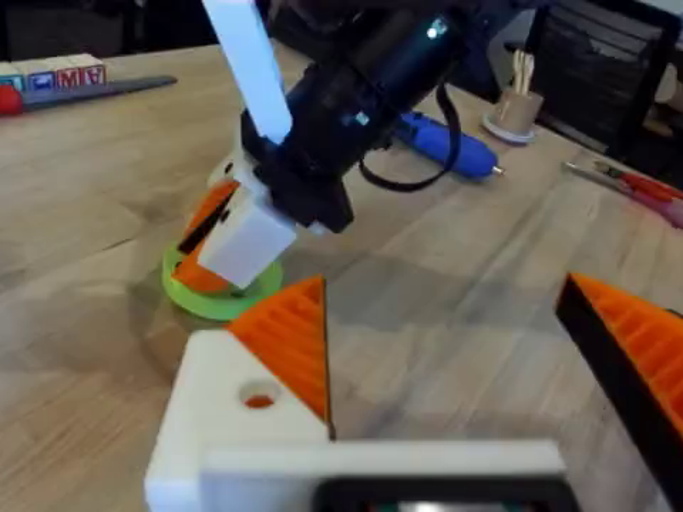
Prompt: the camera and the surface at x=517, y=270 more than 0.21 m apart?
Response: yes

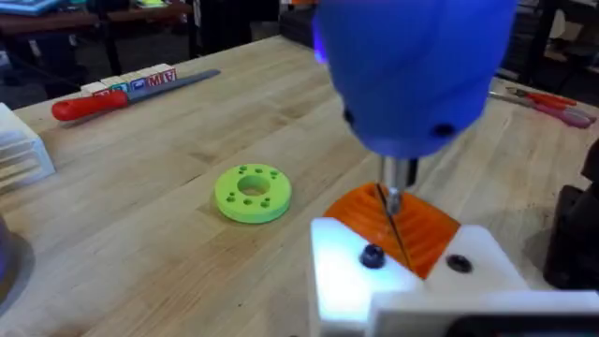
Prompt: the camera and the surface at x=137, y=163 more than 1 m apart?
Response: no

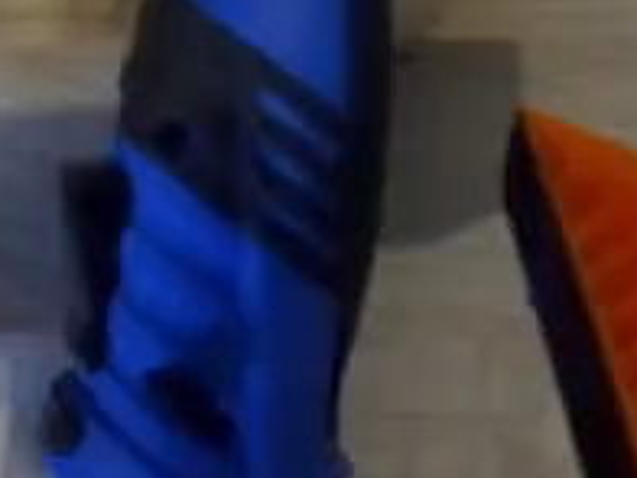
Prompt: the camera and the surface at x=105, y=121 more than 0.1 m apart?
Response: yes

